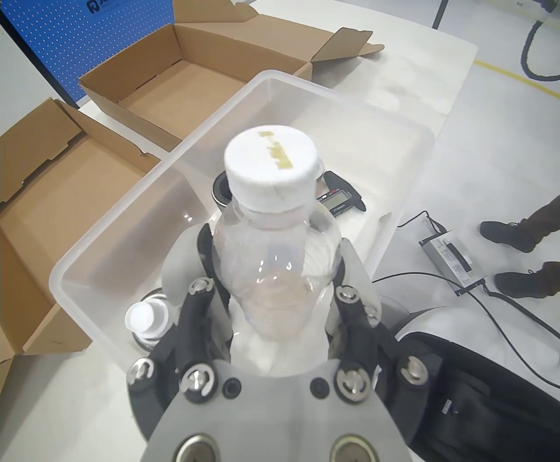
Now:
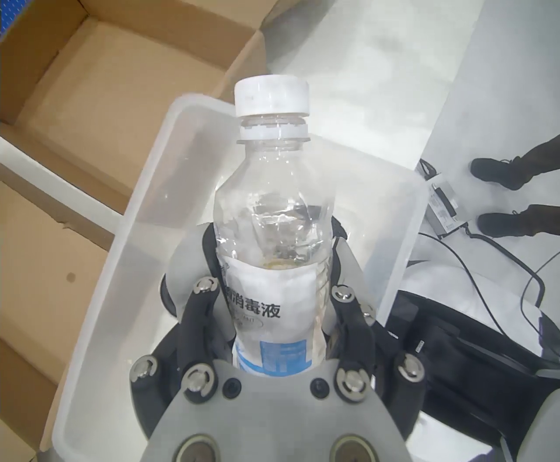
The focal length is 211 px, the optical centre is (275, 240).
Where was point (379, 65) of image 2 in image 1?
[390, 101]
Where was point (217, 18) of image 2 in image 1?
[280, 56]
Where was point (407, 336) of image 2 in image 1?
[432, 394]
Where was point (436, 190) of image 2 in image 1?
[448, 245]
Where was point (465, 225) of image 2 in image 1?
[482, 281]
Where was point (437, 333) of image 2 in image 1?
[465, 391]
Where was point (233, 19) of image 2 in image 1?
[291, 56]
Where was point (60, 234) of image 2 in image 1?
[121, 184]
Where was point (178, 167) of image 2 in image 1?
[244, 121]
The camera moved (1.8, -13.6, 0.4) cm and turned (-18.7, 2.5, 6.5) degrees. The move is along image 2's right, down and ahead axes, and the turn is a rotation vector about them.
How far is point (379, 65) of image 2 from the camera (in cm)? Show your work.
Match in image 1: (390, 101)
Lens distortion: too large to triangulate
Depth: about 25.2 cm
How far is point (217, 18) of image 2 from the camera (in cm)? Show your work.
Match in image 1: (280, 56)
Lens distortion: too large to triangulate
Depth: about 19.4 cm
